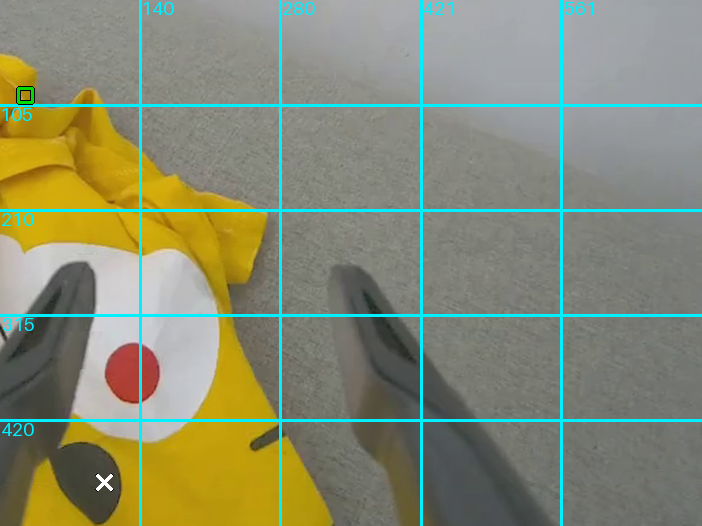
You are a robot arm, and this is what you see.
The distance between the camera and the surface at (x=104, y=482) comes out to 0.194 m.
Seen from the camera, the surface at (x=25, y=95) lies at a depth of 0.227 m.
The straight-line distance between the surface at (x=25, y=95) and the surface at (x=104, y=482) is 0.161 m.
